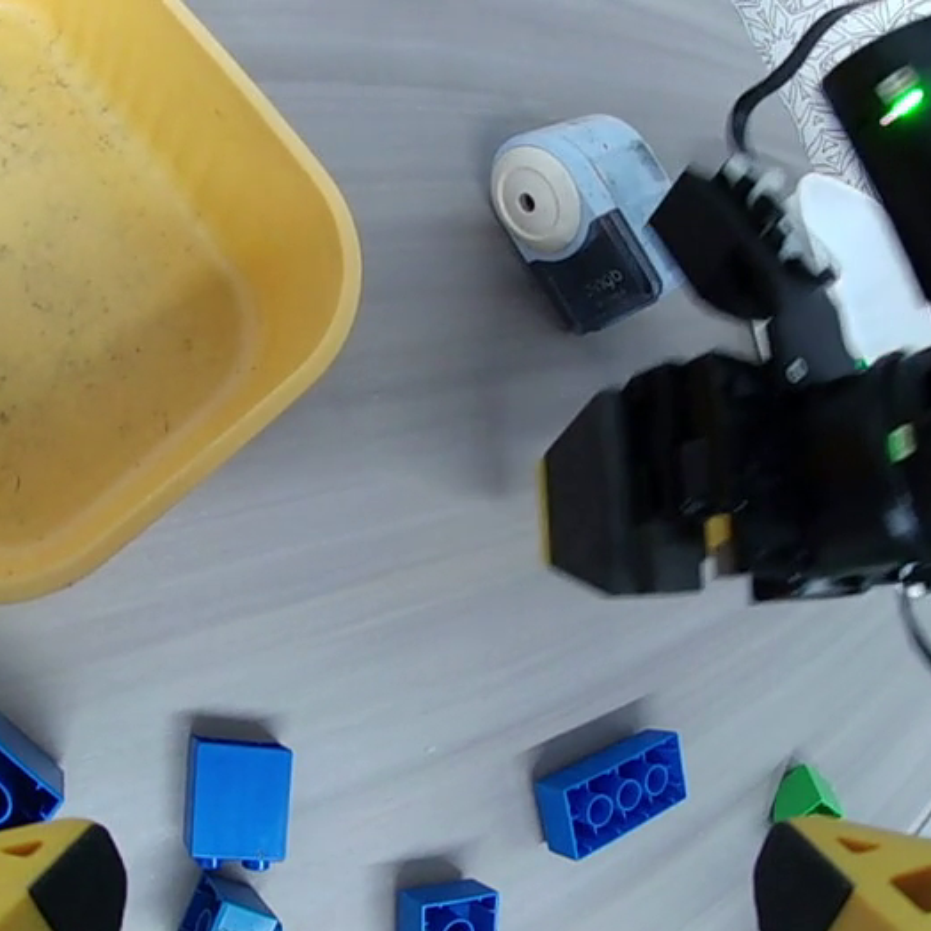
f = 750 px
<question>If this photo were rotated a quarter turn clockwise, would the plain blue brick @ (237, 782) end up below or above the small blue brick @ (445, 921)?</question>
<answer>Above.</answer>
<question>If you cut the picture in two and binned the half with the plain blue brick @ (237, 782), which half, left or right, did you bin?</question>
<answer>Left.</answer>
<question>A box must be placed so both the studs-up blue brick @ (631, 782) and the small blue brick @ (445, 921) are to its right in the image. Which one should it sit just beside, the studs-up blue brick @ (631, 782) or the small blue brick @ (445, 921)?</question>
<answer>The small blue brick.</answer>
